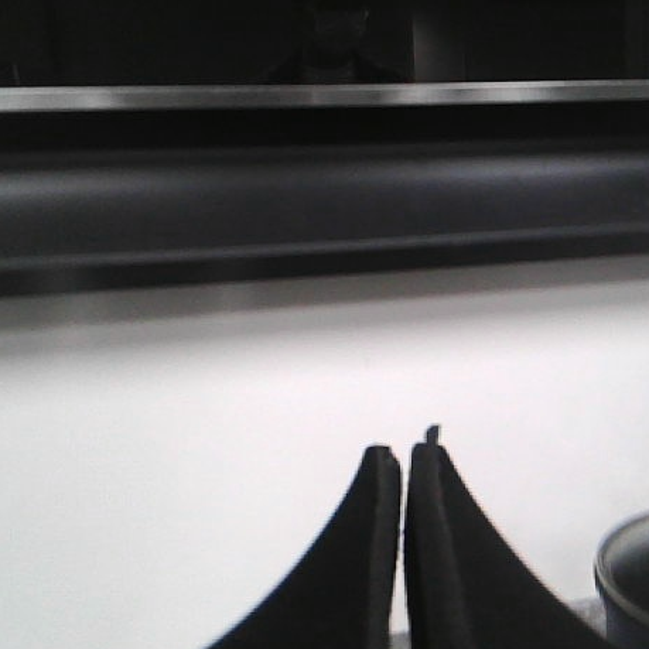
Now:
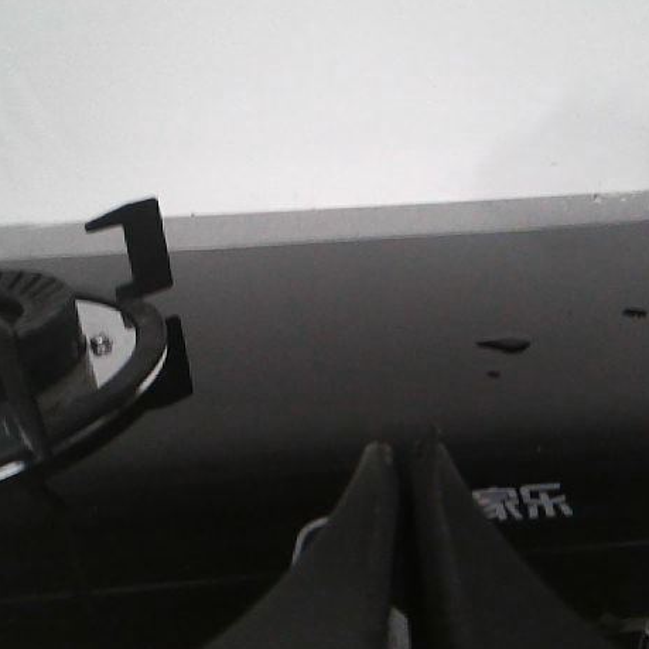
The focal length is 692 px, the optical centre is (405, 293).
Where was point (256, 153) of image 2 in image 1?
[171, 616]
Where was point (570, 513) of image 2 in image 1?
out of view
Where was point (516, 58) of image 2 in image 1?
hidden
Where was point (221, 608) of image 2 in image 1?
out of view
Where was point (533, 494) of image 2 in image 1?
out of view
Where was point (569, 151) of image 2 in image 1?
hidden
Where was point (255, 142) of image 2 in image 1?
[170, 606]
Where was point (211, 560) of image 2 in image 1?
out of view
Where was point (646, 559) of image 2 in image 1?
out of view
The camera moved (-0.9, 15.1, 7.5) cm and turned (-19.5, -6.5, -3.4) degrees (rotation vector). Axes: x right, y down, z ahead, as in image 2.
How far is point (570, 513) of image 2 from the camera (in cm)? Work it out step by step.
Match in image 1: out of view, so can't triangulate
Depth ~ 22.0 cm
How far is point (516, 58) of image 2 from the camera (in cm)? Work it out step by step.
Match in image 1: hidden, so can't triangulate
Depth ~ 52.5 cm
